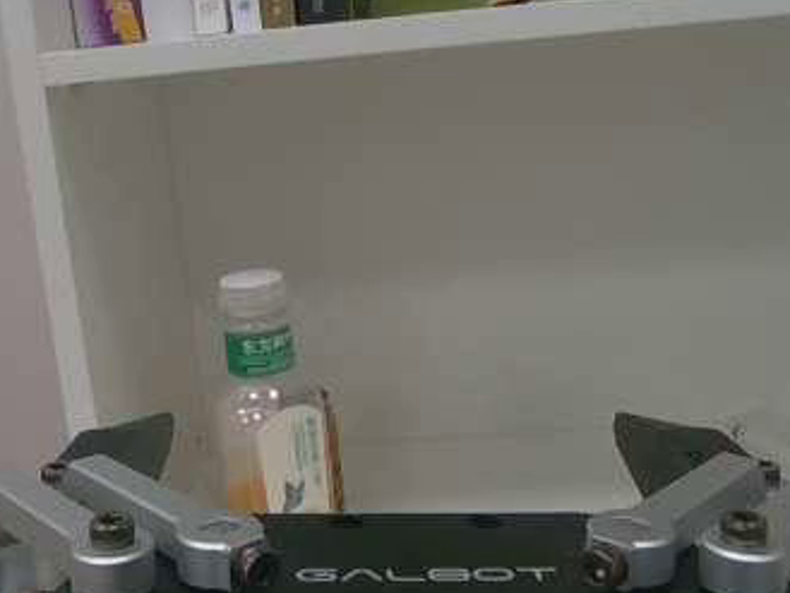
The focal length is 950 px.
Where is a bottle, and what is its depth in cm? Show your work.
Pixel: (277, 430)
Edges: (217, 397), (318, 388)
Size in the image = √((318 - 217)² + (397 - 388)²) = 101 px
Physical size ≈ 6.1 cm
Distance from the camera = focal length · physical size / size in the image = 950 · 6.1 / 101 = 57.4 cm
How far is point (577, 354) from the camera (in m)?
0.78
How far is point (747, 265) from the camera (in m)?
0.75
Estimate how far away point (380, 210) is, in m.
0.76
